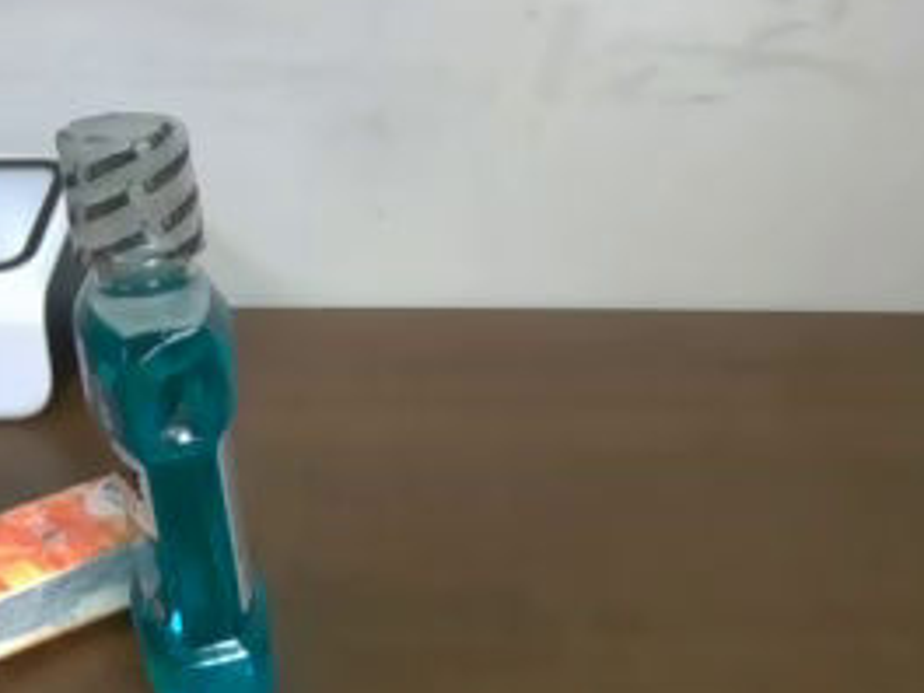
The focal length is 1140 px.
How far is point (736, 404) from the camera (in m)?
0.532
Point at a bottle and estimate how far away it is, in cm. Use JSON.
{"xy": [152, 320], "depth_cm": 27.9}
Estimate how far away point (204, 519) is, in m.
0.309
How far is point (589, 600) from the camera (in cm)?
39.9
